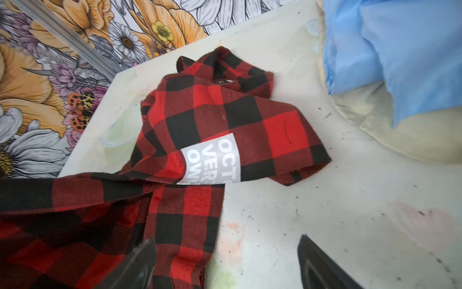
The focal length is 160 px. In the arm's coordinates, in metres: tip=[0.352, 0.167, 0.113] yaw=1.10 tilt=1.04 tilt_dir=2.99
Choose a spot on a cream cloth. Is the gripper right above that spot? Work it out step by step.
Cream cloth: pixel (400, 140)
Spot straight below the gripper: (270, 245)
Gap right in the picture ≈ 0.139 m
Gap up in the picture ≈ 0.083 m
Picture right, in the arm's axes = (cos(yaw), sin(yaw)) = (cos(1.10), sin(1.10)) = (0.454, 0.891)
Picture up, in the arm's axes = (-sin(yaw), cos(yaw)) = (-0.891, 0.454)
Move = gap right × picture right + gap up × picture up = 0.139 × (0.454, 0.891) + 0.083 × (-0.891, 0.454) = (-0.011, 0.162) m
Target = tip + move = (0.352, 0.167) + (-0.011, 0.162) = (0.341, 0.329) m
Distance to move = √((-0.011)² + 0.162²) = 0.162 m
Lined up (within 0.02 m)? 0.162 ≥ 0.02, so no
